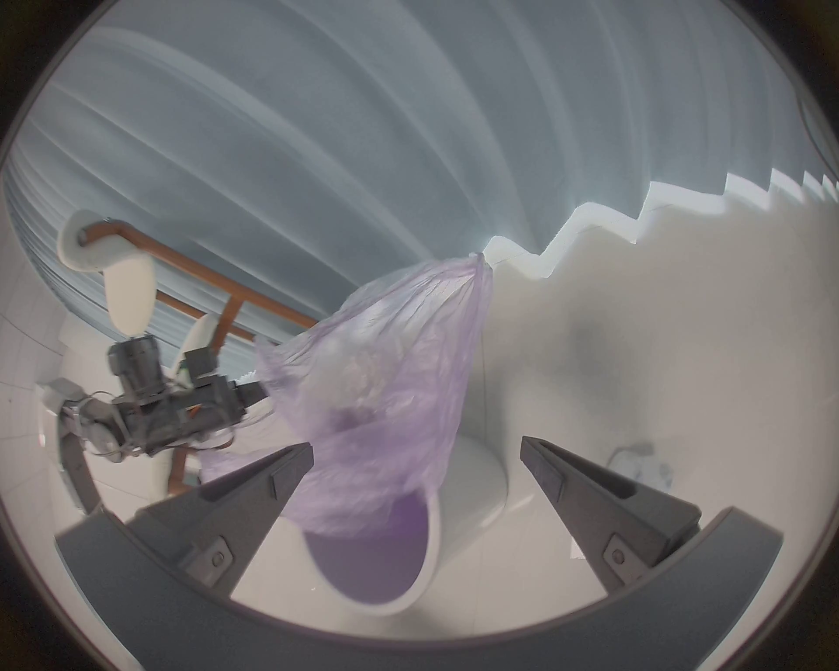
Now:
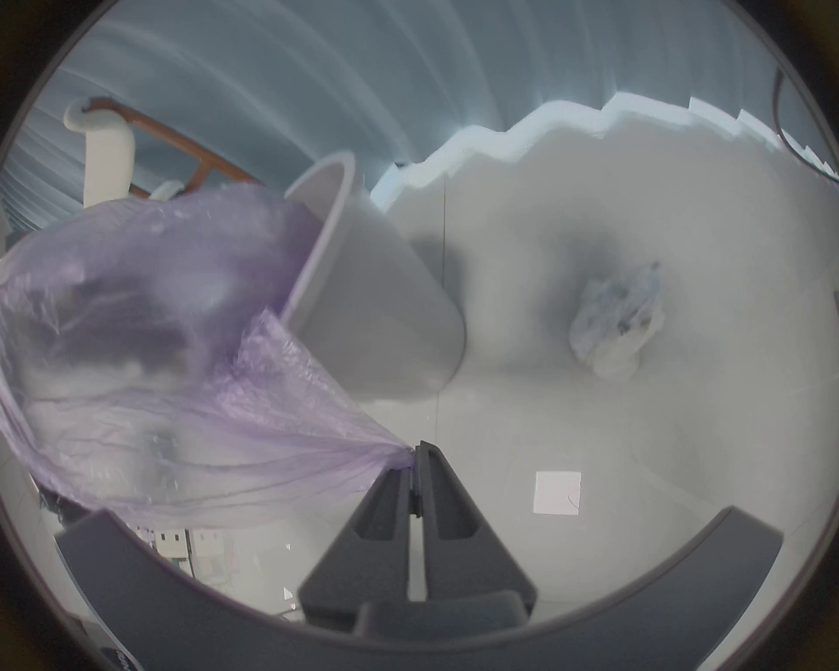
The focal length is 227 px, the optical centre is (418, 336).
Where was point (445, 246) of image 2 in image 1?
[486, 389]
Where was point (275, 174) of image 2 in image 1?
[309, 285]
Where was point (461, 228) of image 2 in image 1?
[501, 372]
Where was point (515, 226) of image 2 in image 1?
[554, 379]
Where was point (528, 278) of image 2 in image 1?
[563, 438]
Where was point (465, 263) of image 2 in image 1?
[506, 412]
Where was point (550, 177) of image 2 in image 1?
[588, 318]
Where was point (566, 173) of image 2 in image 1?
[604, 313]
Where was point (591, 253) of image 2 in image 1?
[621, 417]
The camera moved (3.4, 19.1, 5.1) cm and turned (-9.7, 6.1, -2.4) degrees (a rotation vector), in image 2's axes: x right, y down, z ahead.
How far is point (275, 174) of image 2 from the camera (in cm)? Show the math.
Match in image 1: (309, 285)
Lens distortion: too large to triangulate
Depth ~ 48.5 cm
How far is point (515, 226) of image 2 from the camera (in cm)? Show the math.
Match in image 1: (554, 379)
Lens distortion: too large to triangulate
Depth ~ 32.1 cm
